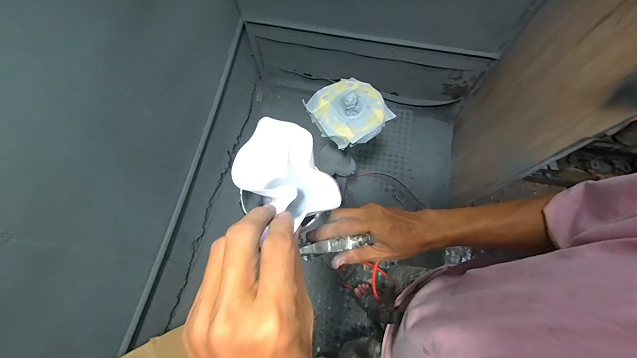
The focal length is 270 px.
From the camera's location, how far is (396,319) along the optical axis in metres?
0.49

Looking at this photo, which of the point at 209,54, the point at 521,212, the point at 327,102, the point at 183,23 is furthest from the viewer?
the point at 209,54

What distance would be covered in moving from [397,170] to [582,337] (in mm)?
1391

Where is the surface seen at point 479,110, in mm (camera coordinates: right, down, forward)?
(734, -313, 1237)

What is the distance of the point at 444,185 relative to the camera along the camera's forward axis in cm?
144.9

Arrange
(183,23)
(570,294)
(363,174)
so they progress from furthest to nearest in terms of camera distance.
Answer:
(363,174)
(183,23)
(570,294)

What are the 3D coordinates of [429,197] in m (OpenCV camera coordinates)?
(0.592, 0.099, 1.444)

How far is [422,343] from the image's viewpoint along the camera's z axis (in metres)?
0.33

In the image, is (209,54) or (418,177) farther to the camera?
(418,177)

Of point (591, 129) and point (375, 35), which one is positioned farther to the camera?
point (375, 35)

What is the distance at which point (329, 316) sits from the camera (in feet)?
4.23

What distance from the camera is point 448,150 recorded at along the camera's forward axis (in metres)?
1.53

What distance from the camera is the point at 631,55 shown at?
59.5 centimetres

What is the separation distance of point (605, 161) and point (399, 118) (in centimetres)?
96.9

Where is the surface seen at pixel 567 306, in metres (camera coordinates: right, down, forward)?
(0.188, 0.096, 0.204)

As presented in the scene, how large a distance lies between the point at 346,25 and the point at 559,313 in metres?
1.37

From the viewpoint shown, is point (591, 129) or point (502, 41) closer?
point (591, 129)

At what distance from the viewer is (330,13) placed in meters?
1.26

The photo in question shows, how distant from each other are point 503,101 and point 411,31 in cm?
47.9

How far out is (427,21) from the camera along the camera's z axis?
111.7 centimetres

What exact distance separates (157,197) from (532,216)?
1.16 m

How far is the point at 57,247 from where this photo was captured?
666 mm

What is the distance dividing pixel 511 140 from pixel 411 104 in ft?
2.32
